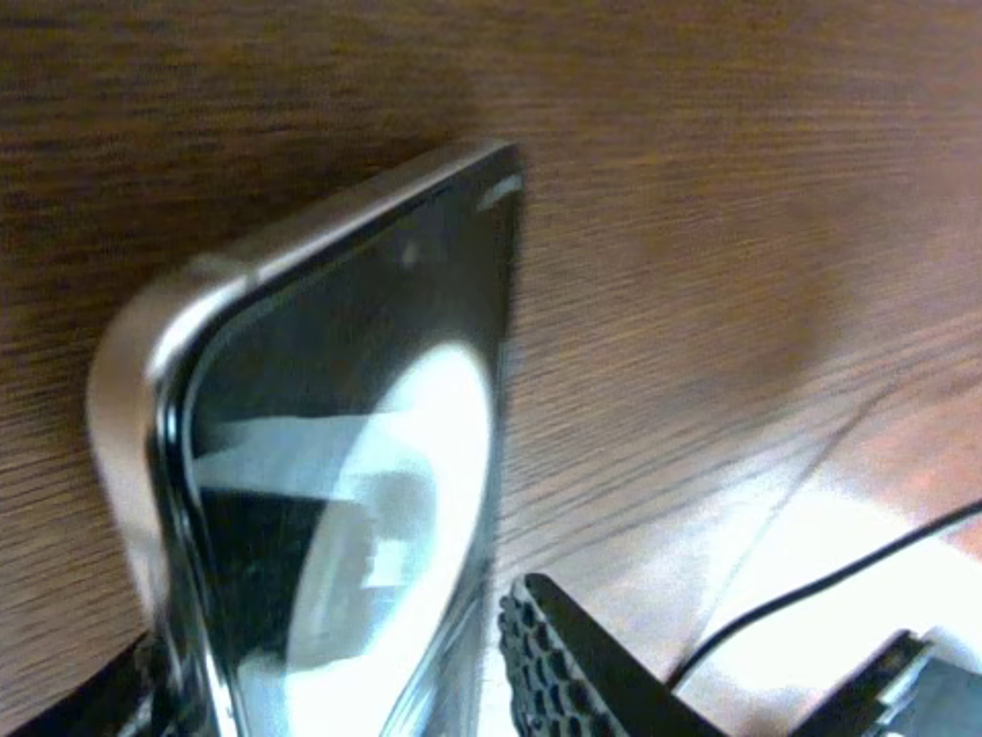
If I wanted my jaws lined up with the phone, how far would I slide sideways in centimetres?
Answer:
left by 1.0 cm
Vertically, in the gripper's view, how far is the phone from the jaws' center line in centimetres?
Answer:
up by 3.7 cm
